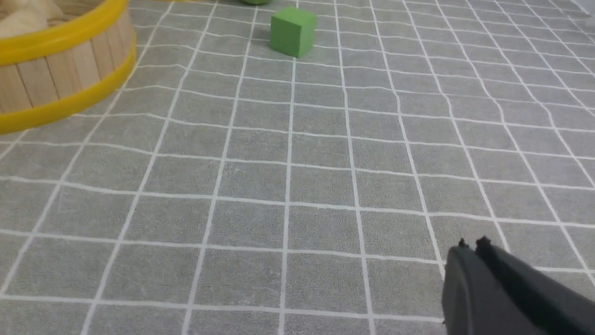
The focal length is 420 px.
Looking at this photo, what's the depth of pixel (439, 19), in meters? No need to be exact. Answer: 0.55 m
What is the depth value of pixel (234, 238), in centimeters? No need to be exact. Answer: 26 cm
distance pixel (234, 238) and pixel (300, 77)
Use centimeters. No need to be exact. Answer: 20 cm
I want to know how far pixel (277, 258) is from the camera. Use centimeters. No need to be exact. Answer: 25 cm
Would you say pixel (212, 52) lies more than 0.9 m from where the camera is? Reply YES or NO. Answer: NO
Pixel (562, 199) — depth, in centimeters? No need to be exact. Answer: 32 cm
